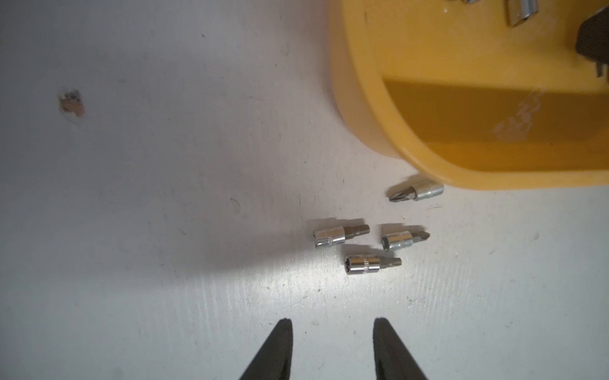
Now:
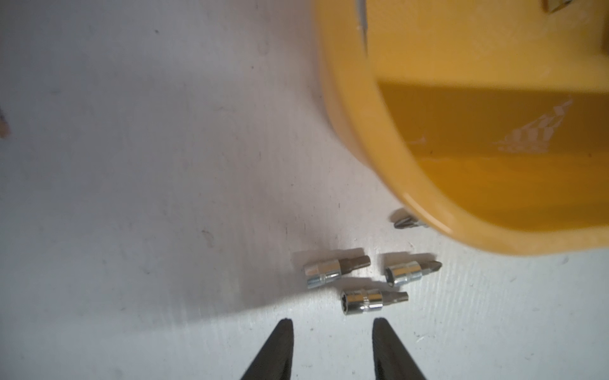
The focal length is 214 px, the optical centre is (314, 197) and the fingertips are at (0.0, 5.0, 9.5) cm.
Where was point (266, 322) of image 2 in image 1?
[280, 282]
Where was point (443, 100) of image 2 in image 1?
[428, 95]
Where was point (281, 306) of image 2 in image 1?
[294, 267]
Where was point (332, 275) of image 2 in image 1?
[338, 239]
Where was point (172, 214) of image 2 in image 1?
[207, 184]
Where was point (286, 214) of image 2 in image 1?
[300, 187]
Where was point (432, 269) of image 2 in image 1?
[422, 238]
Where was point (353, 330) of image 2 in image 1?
[355, 292]
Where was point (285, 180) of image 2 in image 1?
[299, 157]
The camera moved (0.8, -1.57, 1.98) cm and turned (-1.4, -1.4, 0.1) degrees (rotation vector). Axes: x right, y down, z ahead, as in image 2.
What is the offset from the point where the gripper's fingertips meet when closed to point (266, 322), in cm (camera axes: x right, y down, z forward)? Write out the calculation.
In image 1: (280, 282)
Lens distortion: small
Without the rotation = (280, 282) rotated by (1.4, 1.4, -0.1) degrees = (286, 276)
Shift in y = 276 - 322 = -46 px
Pixels from centre = 276 - 197 = 79 px
Depth = (focal length × move down - pixels from centre × move ahead) / shift = (214 × (-1.57) - 79 × 1.98) / (-46) = (-335.98 - 156.42) / (-46) = -492.4 / (-46) = 10.7 cm
Right of the camera ≈ -2.4 cm
Down from the camera ≈ 5.9 cm
Offset = (right, down, depth) - fingertips = (-2.4, 5.9, 10.7) - (0.0, 5.0, 9.5) = (-2.4, 0.9, 1.2) cm
If I closed now, would that point be between the fingertips? maybe
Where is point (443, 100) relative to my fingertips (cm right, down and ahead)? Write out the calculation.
In image 1: (428, 95)
Lens distortion: small, but non-square pixels can throw off triangulation
Estimated depth ≈ 10.3 cm
Right of the camera ≈ 6.2 cm
Down from the camera ≈ -4.4 cm
Offset = (right, down, depth) - fingertips = (6.2, -4.4, 10.3) - (0.0, 5.0, 9.5) = (6.2, -9.4, 0.8) cm
If I closed now, would that point be between the fingertips? no
